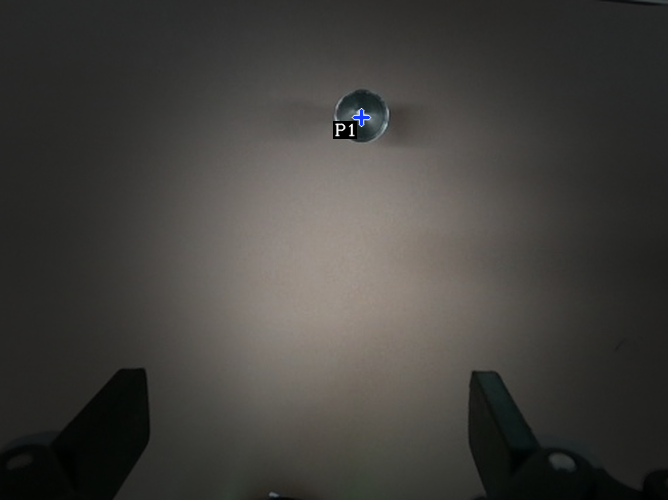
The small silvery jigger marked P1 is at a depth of 575 mm.
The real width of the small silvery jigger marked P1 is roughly 59 mm.
